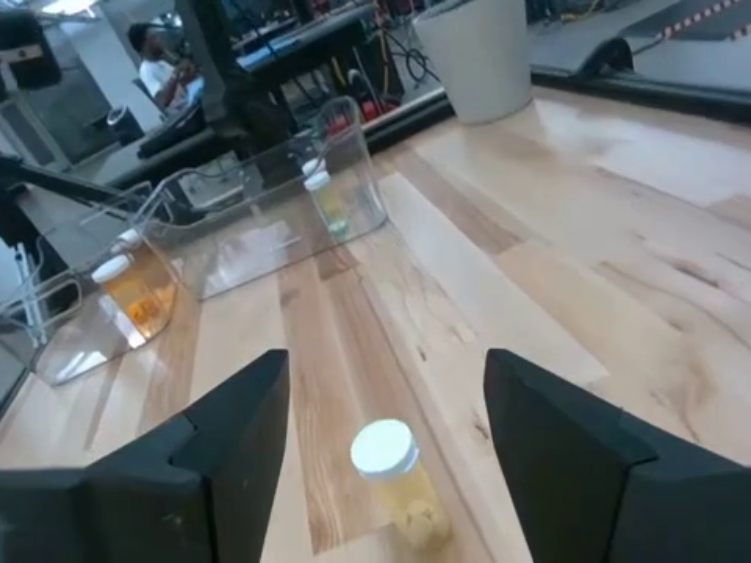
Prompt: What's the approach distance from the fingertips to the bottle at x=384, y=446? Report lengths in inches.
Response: 3.1

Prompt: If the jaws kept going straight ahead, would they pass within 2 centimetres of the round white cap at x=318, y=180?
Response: no

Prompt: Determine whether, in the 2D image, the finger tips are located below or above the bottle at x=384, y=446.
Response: above

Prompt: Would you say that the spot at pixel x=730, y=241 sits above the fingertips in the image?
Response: yes

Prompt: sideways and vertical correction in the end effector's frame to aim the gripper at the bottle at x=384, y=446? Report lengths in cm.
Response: 1.0 right / 8.4 down

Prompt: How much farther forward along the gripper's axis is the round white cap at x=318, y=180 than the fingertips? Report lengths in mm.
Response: 413

